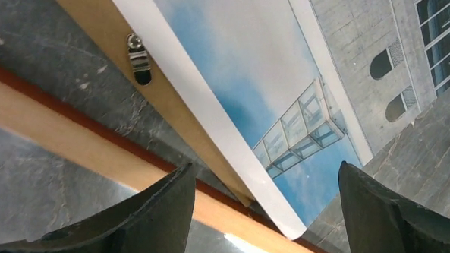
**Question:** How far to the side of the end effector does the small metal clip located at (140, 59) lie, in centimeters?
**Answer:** Maybe 5.8 cm to the left.

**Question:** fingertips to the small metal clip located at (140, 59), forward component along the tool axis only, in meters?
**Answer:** Roughly 0.040 m.

